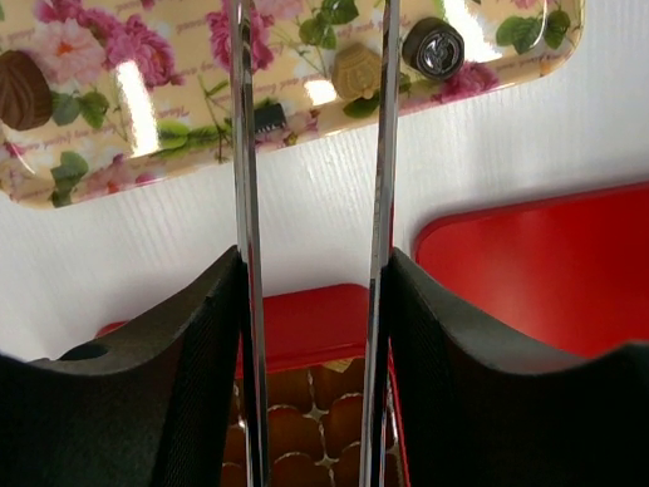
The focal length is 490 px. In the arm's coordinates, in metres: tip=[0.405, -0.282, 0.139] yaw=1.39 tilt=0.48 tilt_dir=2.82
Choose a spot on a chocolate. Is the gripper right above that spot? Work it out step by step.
Chocolate: at (18, 90)
Going straight down, the gripper lands at: (298, 145)
Offset right in the image ≈ -0.127 m
Offset up in the image ≈ 0.034 m
Image right, in the arm's axes = (cos(yaw), sin(yaw)) = (cos(1.39), sin(1.39)) = (0.180, 0.984)
Image up, in the arm's axes = (-sin(yaw), cos(yaw)) = (-0.984, 0.180)
Move = offset right × image right + offset up × image up = -0.127 × (0.180, 0.984) + 0.034 × (-0.984, 0.180) = (-0.056, -0.119) m
New position = tip + move = (0.405, -0.282) + (-0.056, -0.119) = (0.349, -0.401) m
Distance to move = √((-0.056)² + (-0.119)²) = 0.132 m
Lined up (within 0.02 m)? 0.132 ≥ 0.02, so no
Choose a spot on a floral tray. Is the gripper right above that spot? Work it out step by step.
Floral tray: at (129, 47)
Going straight down, the gripper lands at: (298, 145)
Offset right in the image ≈ -0.078 m
Offset up in the image ≈ 0.051 m
Image right, in the arm's axes = (cos(yaw), sin(yaw)) = (cos(1.39), sin(1.39)) = (0.180, 0.984)
Image up, in the arm's axes = (-sin(yaw), cos(yaw)) = (-0.984, 0.180)
Move = offset right × image right + offset up × image up = -0.078 × (0.180, 0.984) + 0.051 × (-0.984, 0.180) = (-0.064, -0.068) m
New position = tip + move = (0.405, -0.282) + (-0.064, -0.068) = (0.341, -0.350) m
Distance to move = √((-0.064)² + (-0.068)²) = 0.093 m
Lined up (within 0.02 m)? 0.093 ≥ 0.02, so no
